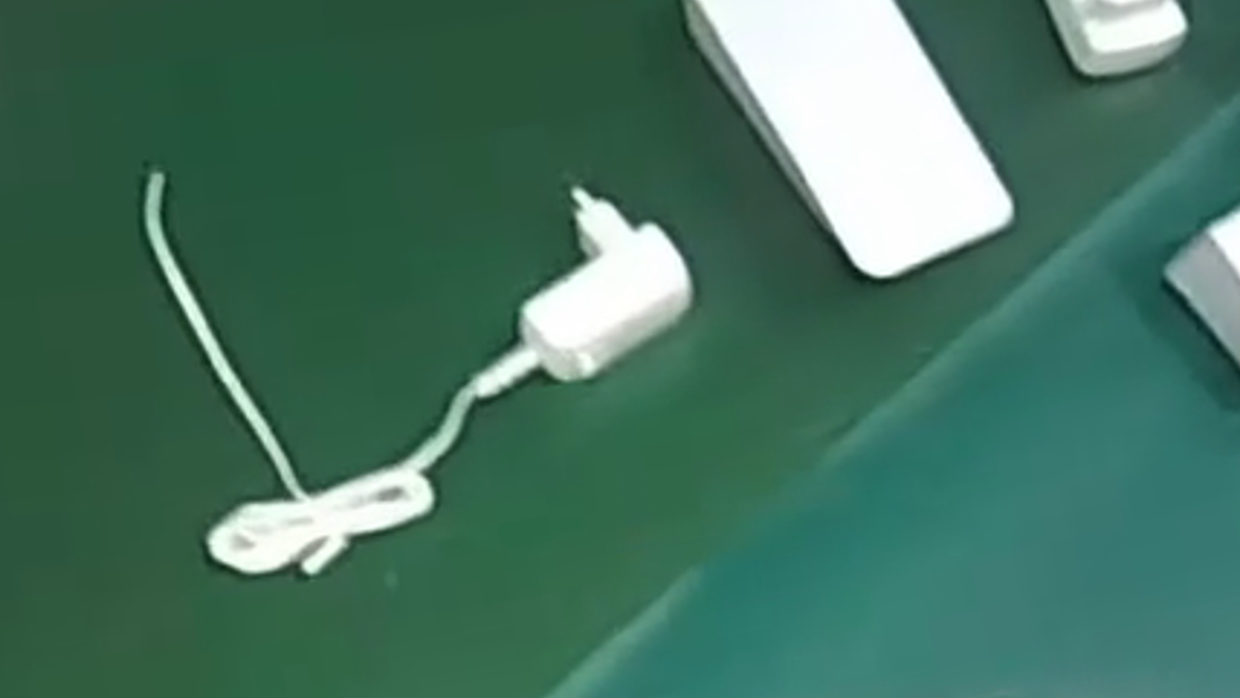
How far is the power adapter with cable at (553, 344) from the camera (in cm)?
71.1
